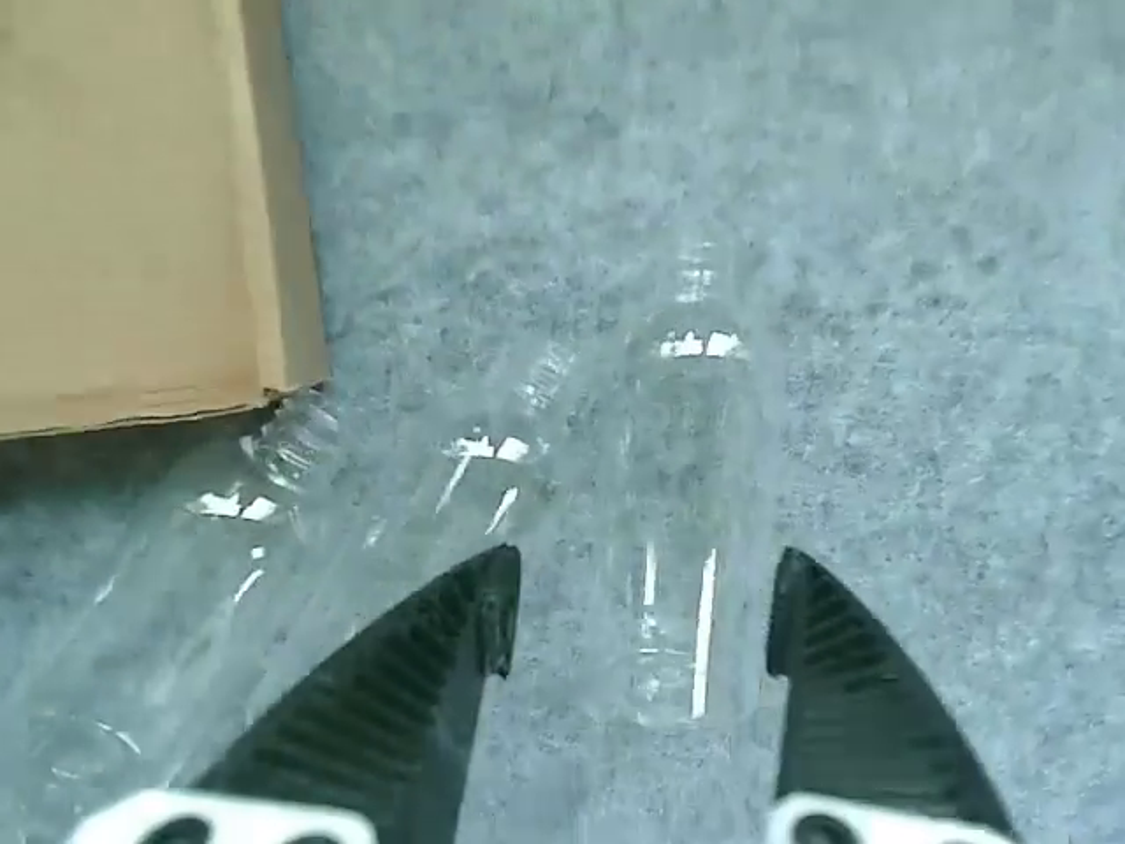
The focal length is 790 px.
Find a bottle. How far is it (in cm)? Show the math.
Position in the image: (127, 681)
Edges: (115, 572), (247, 669)
Span in the image = √((247 − 115)² + (669 − 572)²) = 164 px
Physical span ≈ 4.1 cm
Distance from the camera = focal length × physical span / span in the image = 790 × 4.1 / 164 = 19.7 cm
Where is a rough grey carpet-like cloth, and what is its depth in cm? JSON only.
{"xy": [916, 157], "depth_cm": 20.2}
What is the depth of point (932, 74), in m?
0.202
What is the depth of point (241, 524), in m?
0.202
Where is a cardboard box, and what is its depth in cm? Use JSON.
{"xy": [162, 298], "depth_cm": 19.4}
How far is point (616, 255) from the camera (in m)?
0.200
